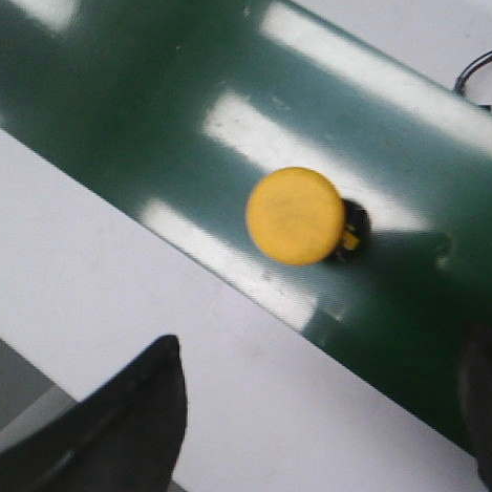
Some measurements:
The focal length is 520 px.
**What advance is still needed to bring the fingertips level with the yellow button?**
0.063 metres

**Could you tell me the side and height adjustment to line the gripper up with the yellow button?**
left: 0.010 metres and up: 0.017 metres

